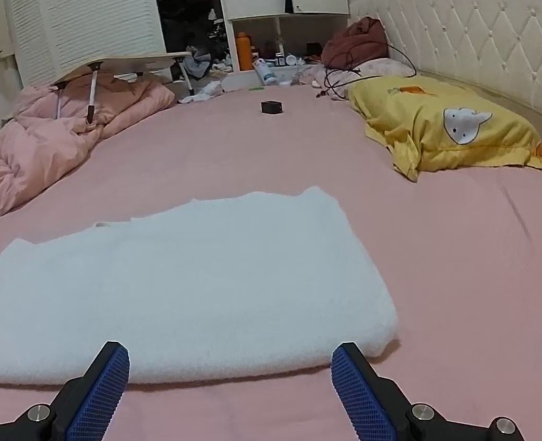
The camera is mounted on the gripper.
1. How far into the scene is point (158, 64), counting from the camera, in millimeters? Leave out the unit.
1332
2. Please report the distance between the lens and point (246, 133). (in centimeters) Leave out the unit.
79.2
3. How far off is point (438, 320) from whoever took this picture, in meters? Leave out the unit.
0.251
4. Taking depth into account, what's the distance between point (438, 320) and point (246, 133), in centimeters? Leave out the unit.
65.5
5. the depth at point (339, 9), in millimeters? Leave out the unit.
1412
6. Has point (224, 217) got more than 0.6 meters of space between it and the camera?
no
